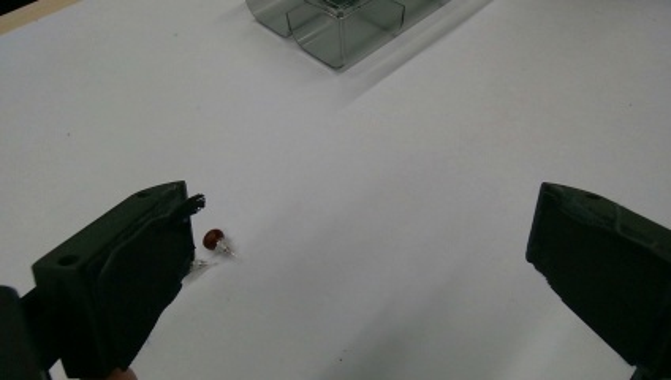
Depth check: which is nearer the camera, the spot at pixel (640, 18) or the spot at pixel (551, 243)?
the spot at pixel (551, 243)
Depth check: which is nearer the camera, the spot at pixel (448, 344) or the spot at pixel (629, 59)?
the spot at pixel (448, 344)
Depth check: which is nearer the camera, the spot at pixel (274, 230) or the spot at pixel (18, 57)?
the spot at pixel (274, 230)
